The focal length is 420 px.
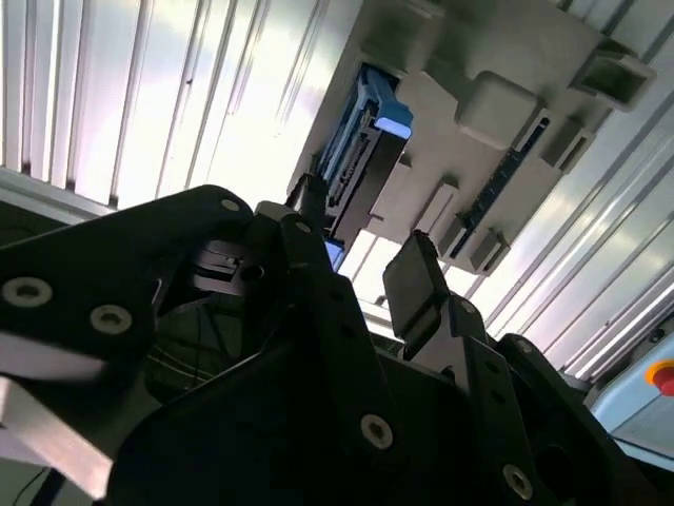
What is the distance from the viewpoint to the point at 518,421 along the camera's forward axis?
0.263 ft

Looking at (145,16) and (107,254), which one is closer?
(107,254)

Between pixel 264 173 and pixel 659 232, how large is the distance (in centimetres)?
37.3

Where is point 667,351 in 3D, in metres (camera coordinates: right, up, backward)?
(0.333, -0.101, -0.414)

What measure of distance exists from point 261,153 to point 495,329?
30.9 centimetres

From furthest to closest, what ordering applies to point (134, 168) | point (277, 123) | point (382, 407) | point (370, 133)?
point (134, 168), point (277, 123), point (370, 133), point (382, 407)

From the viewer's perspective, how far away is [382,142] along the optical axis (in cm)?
19.6

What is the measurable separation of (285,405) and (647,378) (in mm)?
499

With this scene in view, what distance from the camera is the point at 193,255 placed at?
0.10 metres

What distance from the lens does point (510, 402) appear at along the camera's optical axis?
0.08 m

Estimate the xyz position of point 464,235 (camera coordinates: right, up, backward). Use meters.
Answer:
(0.113, 0.013, -0.363)

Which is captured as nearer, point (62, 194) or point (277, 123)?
point (277, 123)

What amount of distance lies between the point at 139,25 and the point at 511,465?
36.6cm

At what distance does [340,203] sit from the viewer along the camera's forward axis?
21.5 centimetres

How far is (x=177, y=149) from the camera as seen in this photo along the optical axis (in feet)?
1.19

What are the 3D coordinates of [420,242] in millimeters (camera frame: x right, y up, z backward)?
(30, 3, -146)

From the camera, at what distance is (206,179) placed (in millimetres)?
378

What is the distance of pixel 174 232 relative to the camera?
0.09m

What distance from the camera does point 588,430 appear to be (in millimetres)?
92

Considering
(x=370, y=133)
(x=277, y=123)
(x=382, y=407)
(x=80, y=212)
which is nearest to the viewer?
(x=382, y=407)

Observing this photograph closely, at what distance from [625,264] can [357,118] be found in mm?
344

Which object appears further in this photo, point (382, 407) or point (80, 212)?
point (80, 212)
